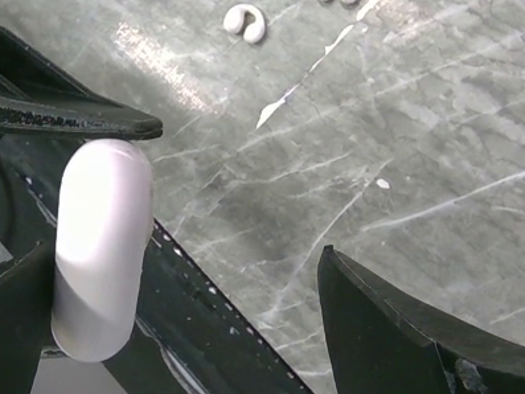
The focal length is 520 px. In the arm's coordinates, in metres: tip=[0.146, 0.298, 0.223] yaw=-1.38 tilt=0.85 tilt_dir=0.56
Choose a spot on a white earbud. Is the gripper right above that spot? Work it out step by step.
White earbud: pixel (236, 19)
Spot straight below the gripper: (319, 194)
Gap right in the image ≈ -0.055 m
Gap up in the image ≈ 0.116 m
Image right, in the arm's axes = (cos(yaw), sin(yaw)) = (cos(-1.38), sin(-1.38)) = (0.190, -0.982)
Image up, in the arm's axes = (-sin(yaw), cos(yaw)) = (0.982, 0.190)
Move = gap right · image right + gap up · image up = -0.055 · (0.190, -0.982) + 0.116 · (0.982, 0.190) = (0.103, 0.076) m
Target = tip + move = (0.146, 0.298) + (0.103, 0.076) = (0.249, 0.374) m
Length of the move = √(0.103² + 0.076²) = 0.128 m
Lined up (within 0.02 m)? 0.128 ≥ 0.02, so no
